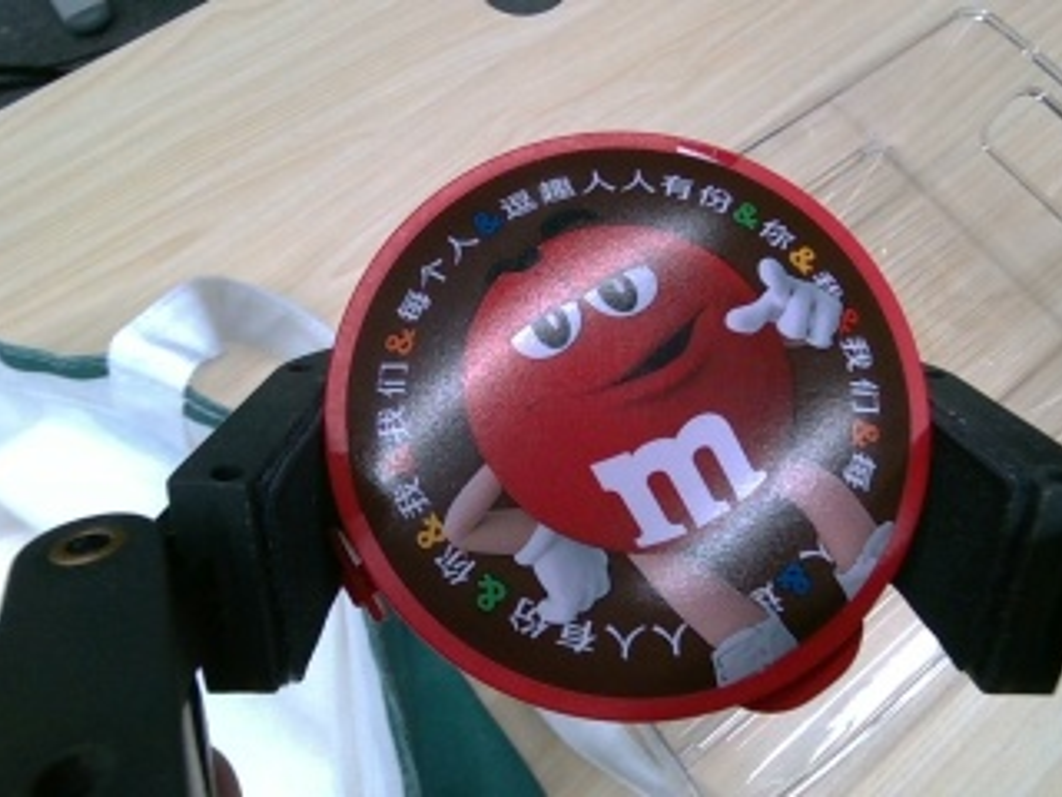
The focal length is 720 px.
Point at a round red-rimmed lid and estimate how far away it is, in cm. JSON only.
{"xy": [625, 393], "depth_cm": 8.4}
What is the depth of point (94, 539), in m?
0.070
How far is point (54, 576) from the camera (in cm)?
6.4
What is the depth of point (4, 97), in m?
1.187
